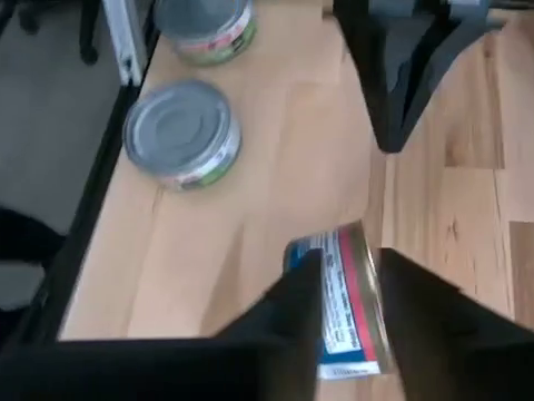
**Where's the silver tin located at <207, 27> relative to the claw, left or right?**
left

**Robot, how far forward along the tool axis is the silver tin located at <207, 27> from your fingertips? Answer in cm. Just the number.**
24

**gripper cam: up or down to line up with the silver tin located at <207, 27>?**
up

